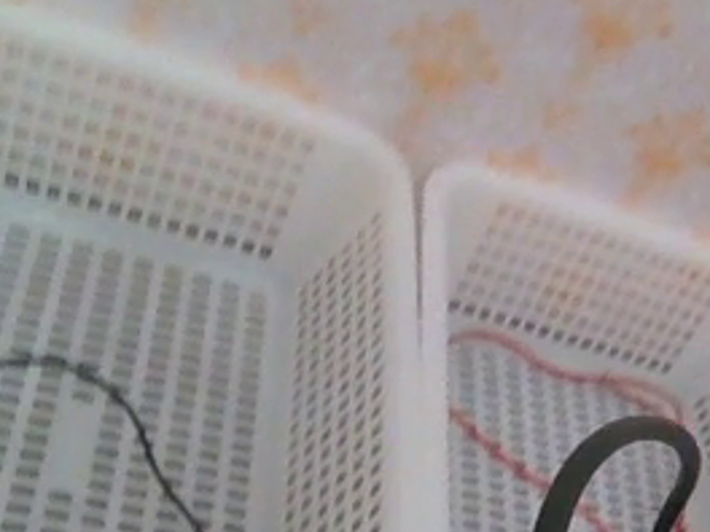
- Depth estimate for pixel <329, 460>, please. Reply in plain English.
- Judging by eye, pixel <329, 460> is 49.9 cm from the camera.
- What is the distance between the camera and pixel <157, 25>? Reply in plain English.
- The z-distance from the camera to pixel <157, 25> is 56.2 cm.
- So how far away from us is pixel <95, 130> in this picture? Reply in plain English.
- The camera is separated from pixel <95, 130> by 57.8 cm.
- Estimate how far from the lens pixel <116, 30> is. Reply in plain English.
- The camera is separated from pixel <116, 30> by 56.6 cm.
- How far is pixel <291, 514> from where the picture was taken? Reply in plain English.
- Looking through the camera, pixel <291, 514> is about 50.8 cm away.
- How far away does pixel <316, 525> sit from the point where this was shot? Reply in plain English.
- Pixel <316, 525> sits 48.4 cm from the camera.
